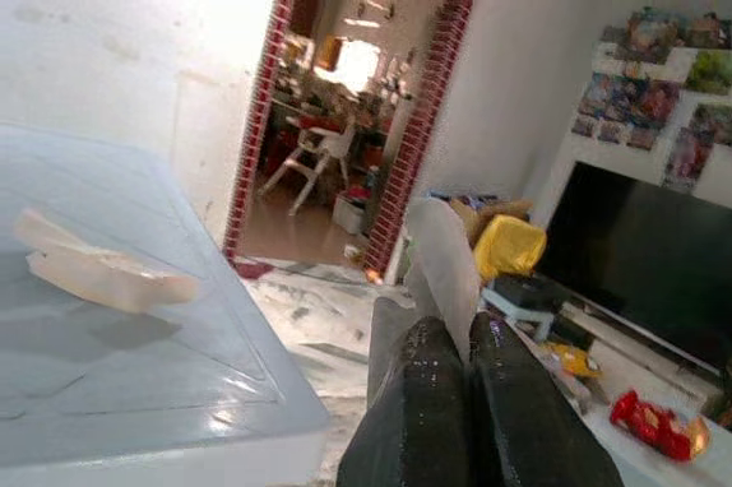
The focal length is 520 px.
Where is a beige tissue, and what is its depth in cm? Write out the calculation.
Pixel: (106, 277)
Edges: (87, 300), (109, 250)
Size in the image = sqrt((109 - 87)**2 + (300 - 250)**2) = 55 px
True size ~ 3.9 cm
Depth = focal length * true size / size in the image = 520 * 3.9 / 55 = 36.9 cm
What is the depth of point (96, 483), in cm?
24.9
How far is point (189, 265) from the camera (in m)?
0.50
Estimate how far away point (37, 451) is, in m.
0.24
